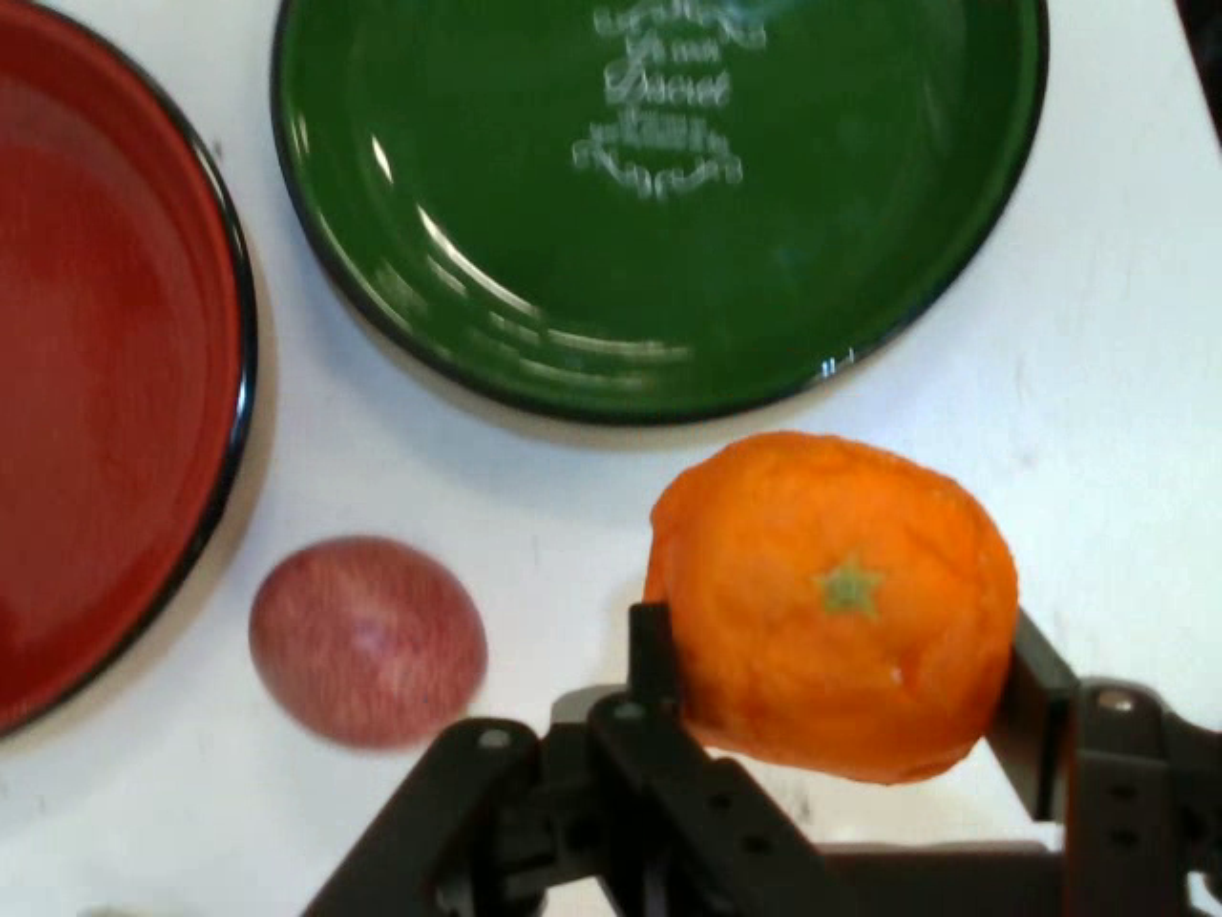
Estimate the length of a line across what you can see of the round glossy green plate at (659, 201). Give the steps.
True span ≈ 20.4 cm
Opposite edges: (296, 212), (1001, 212)
Span in pixels = 1001 - 296 = 705 px
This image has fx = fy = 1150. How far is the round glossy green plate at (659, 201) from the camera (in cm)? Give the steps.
Depth = focal length · true span / span in pixels = 1150 · 20.4 / 705 = 33.3 cm
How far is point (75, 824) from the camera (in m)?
0.36
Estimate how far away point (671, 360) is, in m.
0.35
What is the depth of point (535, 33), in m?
0.37
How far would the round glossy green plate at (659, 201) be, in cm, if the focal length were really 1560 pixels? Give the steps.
Depth = focal length · true span / span in pixels = 1560 · 20.4 / 705 = 45.1 cm
